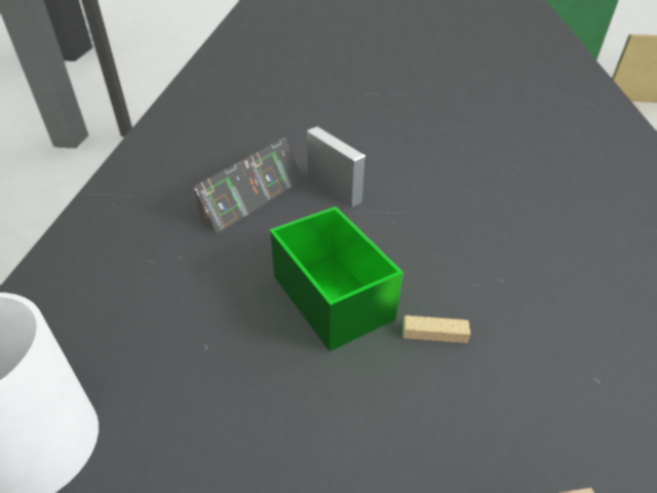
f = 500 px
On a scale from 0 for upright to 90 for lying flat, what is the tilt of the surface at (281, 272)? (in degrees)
0
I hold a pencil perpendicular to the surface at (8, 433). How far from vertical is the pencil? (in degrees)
90
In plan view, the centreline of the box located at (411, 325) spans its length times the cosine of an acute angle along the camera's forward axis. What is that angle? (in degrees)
85
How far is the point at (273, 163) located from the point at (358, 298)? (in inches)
9.4
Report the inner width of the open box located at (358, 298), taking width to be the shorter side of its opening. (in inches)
2.4
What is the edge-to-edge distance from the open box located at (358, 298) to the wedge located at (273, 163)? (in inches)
3.5
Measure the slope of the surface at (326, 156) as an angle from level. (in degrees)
90
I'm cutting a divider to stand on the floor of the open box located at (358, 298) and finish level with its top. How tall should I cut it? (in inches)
2.1
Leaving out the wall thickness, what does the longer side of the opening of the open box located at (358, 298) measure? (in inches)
3.7
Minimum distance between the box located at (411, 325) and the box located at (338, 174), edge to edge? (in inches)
6.7
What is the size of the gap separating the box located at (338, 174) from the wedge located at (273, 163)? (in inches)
0.3
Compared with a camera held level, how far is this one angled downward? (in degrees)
41
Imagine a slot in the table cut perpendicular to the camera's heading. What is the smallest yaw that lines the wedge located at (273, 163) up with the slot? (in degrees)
51
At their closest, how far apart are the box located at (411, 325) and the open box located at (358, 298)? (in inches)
0.3
